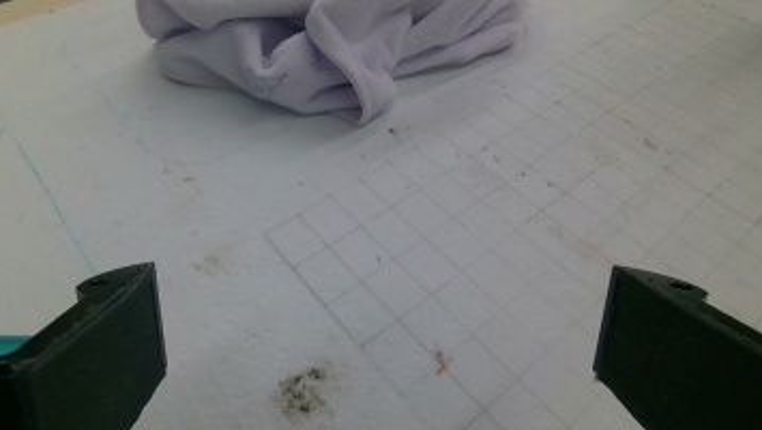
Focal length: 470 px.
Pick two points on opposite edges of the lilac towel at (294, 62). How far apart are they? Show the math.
True size ≈ 19.3 cm
Edge pixels: (159, 62), (469, 62)
Size in the image = 469 - 159 = 310 px
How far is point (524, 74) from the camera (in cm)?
30.0
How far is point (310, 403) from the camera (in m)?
0.17
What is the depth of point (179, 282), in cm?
20.3
